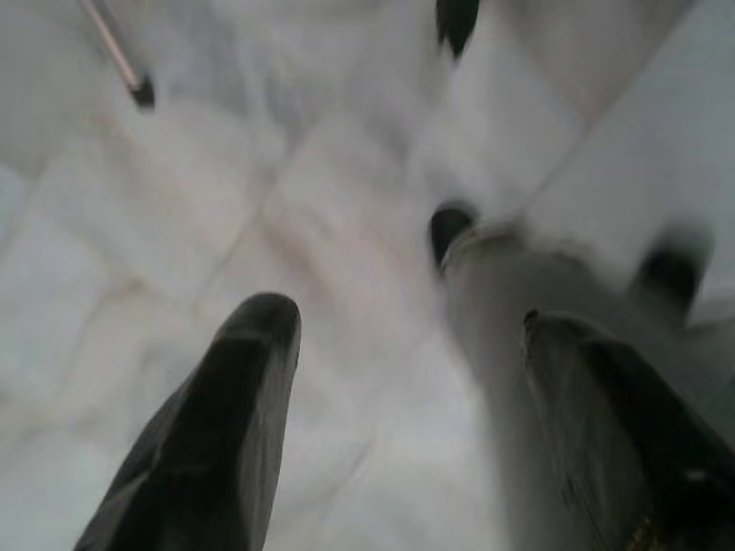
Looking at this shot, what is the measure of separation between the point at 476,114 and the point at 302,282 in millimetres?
316

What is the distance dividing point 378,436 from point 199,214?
393mm

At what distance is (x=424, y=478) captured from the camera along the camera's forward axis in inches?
25.86

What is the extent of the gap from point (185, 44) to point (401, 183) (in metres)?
0.332

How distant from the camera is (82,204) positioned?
635 millimetres

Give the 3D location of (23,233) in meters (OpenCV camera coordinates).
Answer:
(-0.488, -0.057, 0.644)

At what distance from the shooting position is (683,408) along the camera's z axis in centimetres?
6.7

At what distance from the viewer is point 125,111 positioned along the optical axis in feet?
2.014

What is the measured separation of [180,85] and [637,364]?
0.663m

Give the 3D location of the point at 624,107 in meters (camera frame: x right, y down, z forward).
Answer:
(0.318, -0.214, 0.593)

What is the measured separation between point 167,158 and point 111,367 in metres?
0.308

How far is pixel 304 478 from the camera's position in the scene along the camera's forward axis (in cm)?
66.2

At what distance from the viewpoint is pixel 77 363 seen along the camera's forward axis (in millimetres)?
666

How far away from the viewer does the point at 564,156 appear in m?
0.599

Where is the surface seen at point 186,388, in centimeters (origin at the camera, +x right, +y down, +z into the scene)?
(-2.6, 1.6, 6.5)

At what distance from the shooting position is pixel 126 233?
0.638 meters

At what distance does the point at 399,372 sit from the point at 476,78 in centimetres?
39.7

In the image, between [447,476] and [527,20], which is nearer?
[527,20]

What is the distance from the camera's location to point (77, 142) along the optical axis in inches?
24.51
